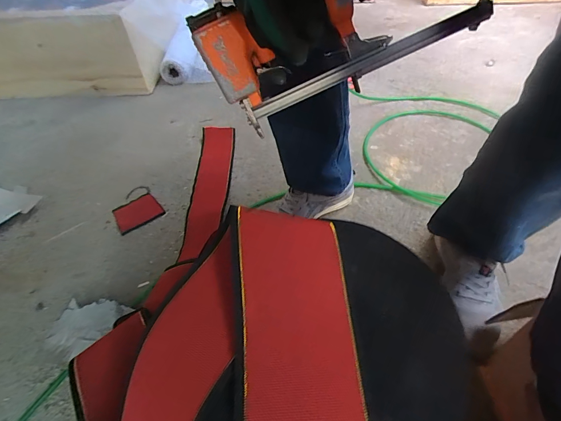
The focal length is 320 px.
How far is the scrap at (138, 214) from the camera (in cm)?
77.3
